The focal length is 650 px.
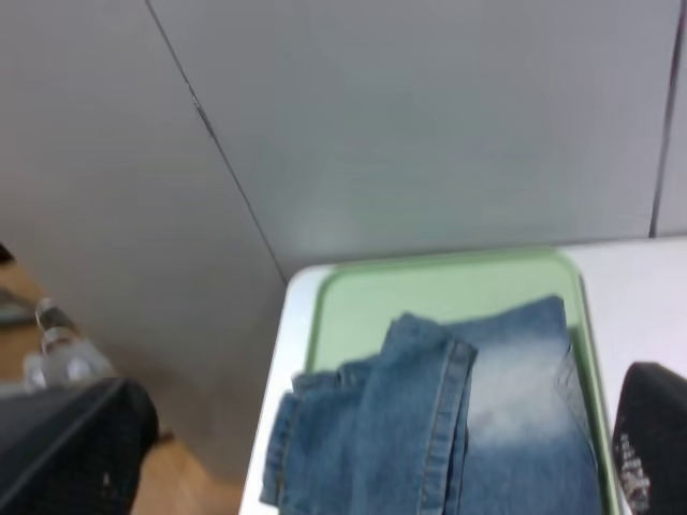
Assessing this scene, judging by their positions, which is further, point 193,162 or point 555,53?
point 193,162

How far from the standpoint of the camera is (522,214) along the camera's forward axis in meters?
0.642

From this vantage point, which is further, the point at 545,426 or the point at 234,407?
the point at 234,407

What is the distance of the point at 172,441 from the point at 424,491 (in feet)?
3.824

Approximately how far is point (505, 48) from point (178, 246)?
446mm

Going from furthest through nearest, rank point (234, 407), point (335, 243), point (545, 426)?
1. point (234, 407)
2. point (335, 243)
3. point (545, 426)

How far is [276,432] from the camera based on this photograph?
1.702 ft

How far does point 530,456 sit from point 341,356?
0.209 metres

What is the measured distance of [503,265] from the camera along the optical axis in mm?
652

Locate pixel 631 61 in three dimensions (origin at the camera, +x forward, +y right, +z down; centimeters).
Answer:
(50.2, 22.0, -14.7)

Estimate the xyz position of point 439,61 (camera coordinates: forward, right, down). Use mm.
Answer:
(520, 76, -153)

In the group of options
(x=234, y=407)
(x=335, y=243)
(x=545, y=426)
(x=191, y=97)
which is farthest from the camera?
(x=234, y=407)

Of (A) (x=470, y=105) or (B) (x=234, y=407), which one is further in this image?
(B) (x=234, y=407)

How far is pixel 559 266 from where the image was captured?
635 millimetres

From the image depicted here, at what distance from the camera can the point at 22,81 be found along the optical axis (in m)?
0.614

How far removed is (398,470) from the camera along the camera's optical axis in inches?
19.17

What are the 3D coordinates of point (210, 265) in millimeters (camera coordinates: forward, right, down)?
(796, -161, 13)

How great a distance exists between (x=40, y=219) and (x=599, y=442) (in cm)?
65.7

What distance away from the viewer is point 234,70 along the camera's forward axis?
0.553m

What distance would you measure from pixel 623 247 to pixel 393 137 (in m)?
0.251

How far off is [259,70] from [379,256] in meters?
0.256

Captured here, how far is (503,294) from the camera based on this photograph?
628 mm

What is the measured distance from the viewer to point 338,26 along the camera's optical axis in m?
0.507
